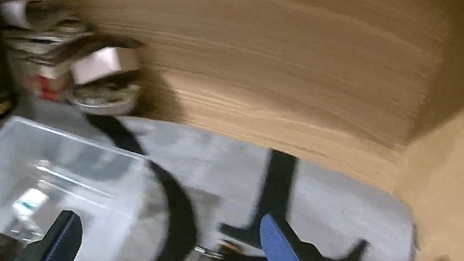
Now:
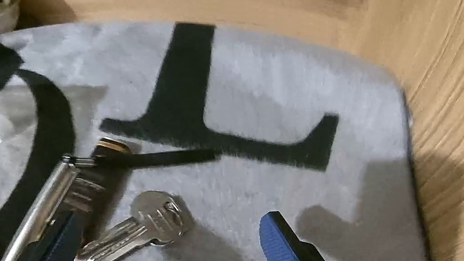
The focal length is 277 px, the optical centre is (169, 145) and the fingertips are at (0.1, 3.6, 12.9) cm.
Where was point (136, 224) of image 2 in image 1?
out of view
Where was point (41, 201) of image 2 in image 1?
out of view
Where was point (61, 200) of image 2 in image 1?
out of view
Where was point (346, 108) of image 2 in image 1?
[374, 236]
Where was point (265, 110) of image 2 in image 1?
[323, 232]
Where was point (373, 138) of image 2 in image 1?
[388, 260]
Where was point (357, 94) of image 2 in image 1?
[384, 226]
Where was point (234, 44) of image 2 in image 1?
[310, 176]
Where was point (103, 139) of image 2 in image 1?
[223, 240]
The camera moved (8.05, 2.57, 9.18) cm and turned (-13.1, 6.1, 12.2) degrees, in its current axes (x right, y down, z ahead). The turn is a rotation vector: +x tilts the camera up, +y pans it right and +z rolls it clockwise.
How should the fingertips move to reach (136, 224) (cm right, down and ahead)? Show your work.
In image 1: out of view, so can't triangulate
Estimated depth ≈ 15.2 cm
Right of the camera ≈ -1.8 cm
Down from the camera ≈ 4.5 cm
Offset = (right, down, depth) - fingertips = (-1.8, 4.5, 15.2) - (0.1, 3.6, 12.9) = (-1.9, 0.9, 2.3) cm
If I closed now, would that point be between the fingertips? no
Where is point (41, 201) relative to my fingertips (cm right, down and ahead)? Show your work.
In image 1: out of view, so can't triangulate
Estimated depth ≈ 15.2 cm
Right of the camera ≈ -7.7 cm
Down from the camera ≈ 3.4 cm
Offset = (right, down, depth) - fingertips = (-7.7, 3.4, 15.2) - (0.1, 3.6, 12.9) = (-7.8, -0.2, 2.3) cm
If I closed now, would that point be between the fingertips? no
